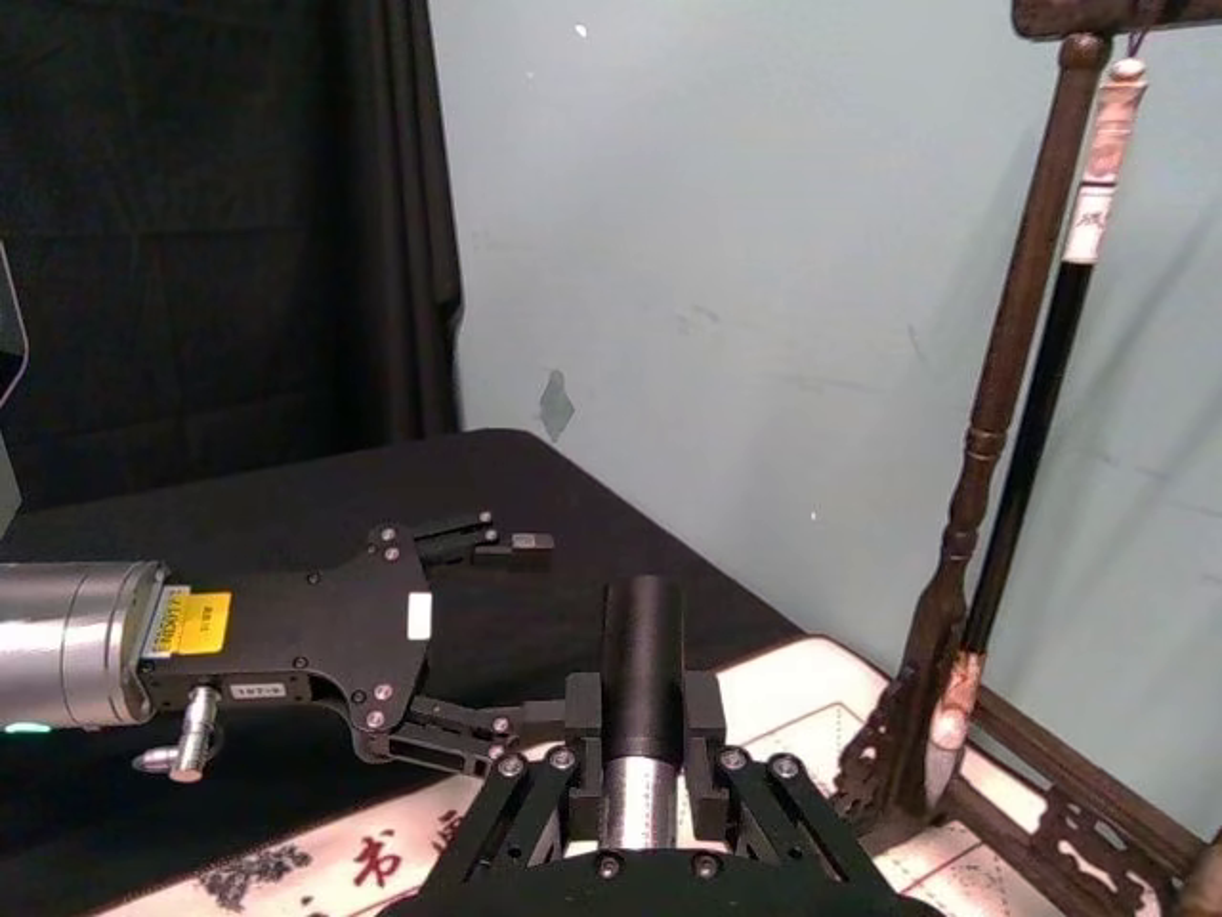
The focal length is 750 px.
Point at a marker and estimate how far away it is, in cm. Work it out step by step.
Position in the image: (644, 652)
Endpoints: (603, 711), (683, 713)
Span in the image = √((683 − 603)² + (713 − 711)²) = 80 px
Actual span ≈ 1.7 cm
Distance = focal length × actual span / span in the image = 750 × 1.7 / 80 = 15.9 cm
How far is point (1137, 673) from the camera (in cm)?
32.9
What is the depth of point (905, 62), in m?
0.367
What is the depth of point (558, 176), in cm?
65.7
